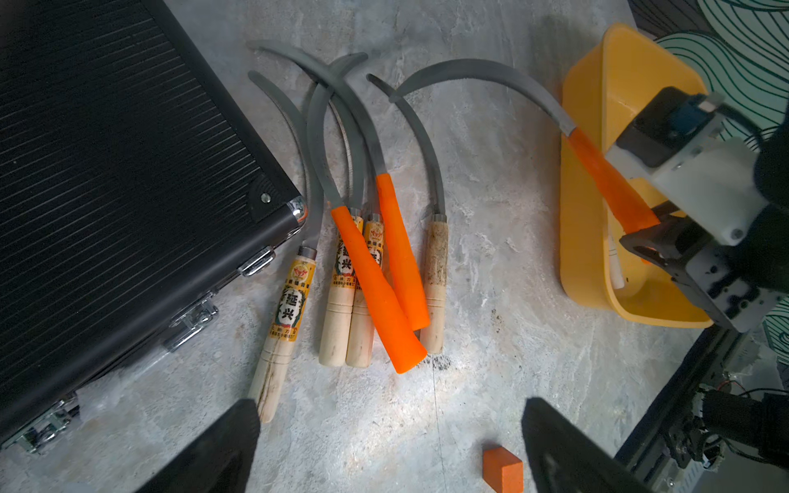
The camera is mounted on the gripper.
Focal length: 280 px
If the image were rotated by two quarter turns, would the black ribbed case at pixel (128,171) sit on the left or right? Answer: Right.
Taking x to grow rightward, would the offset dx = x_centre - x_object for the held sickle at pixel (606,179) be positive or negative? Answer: Negative.
